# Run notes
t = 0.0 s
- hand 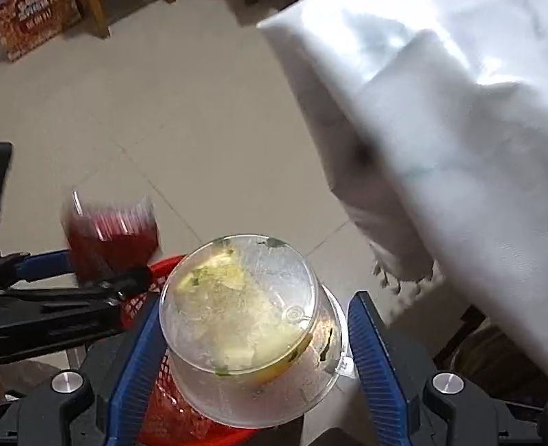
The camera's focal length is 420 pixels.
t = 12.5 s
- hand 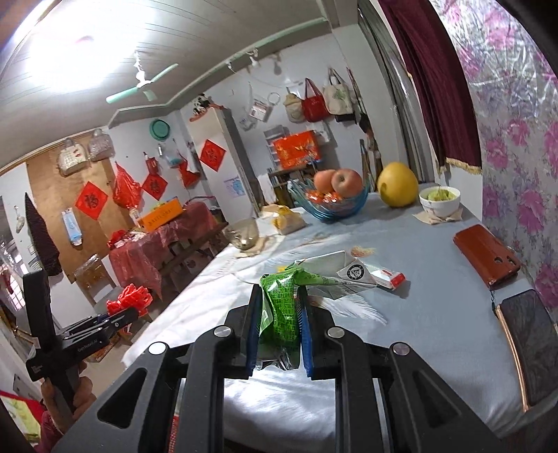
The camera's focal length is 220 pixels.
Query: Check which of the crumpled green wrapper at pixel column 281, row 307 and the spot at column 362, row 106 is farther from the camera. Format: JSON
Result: {"estimate": "spot at column 362, row 106"}
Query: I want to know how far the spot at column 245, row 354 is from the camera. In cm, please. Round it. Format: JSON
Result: {"estimate_cm": 7}
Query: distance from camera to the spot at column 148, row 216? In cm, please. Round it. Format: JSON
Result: {"estimate_cm": 150}
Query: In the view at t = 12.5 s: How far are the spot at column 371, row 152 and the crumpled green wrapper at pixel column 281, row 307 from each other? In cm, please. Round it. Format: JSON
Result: {"estimate_cm": 240}
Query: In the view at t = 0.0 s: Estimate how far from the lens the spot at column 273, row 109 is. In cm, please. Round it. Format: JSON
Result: {"estimate_cm": 117}
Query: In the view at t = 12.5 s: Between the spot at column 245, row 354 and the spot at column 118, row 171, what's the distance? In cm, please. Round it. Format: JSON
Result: {"estimate_cm": 278}
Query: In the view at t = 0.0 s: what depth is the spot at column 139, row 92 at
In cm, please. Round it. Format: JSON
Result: {"estimate_cm": 129}
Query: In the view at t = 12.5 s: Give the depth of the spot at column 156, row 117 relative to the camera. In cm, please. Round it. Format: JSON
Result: {"estimate_cm": 239}
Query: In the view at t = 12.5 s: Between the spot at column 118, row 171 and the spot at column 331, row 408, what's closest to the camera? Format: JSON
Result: {"estimate": "spot at column 331, row 408"}
